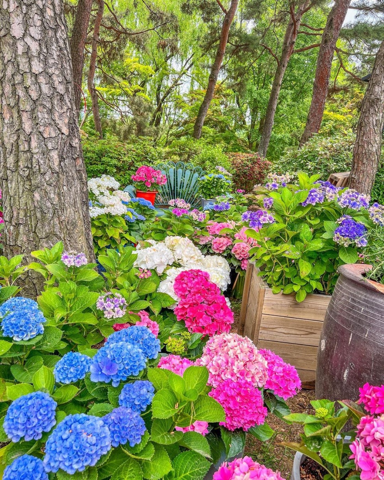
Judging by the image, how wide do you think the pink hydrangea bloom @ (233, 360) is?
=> About 0.16m.
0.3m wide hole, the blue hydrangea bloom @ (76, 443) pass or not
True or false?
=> True.
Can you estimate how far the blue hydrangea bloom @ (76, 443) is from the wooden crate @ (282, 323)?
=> About 1.10m.
